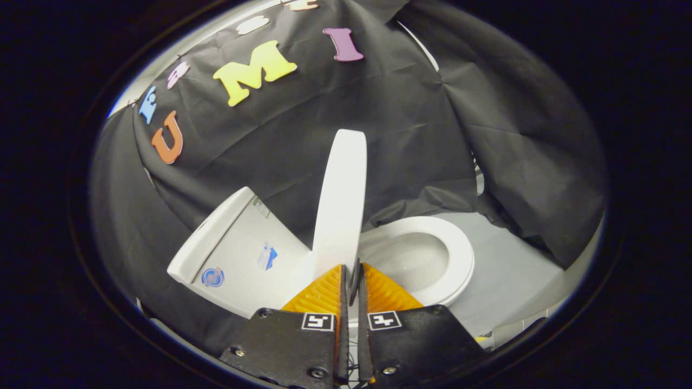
Calculate the distance from the tank at column 238, row 248 to the seat at column 459, row 254. Straight-line distance, the tank at column 238, row 248 to the seat at column 459, row 254: 50 cm.
Which is closest to the camera between pixel column 485, row 224 and the tank at column 238, row 248? Of pixel column 485, row 224 and the tank at column 238, row 248, nearest the camera position is the tank at column 238, row 248.
is the seat at column 459, row 254 further away than 24 cm from cam
(Y/N) Y
what is distance of pixel column 289, row 161 to the camera The camera sees pixel column 289, row 161 at a depth of 88 cm.
I'm trying to figure out if pixel column 461, row 137 or pixel column 424, row 172 is closer to the camera. Which? Of pixel column 461, row 137 and pixel column 424, row 172, the camera is closer to pixel column 461, row 137.
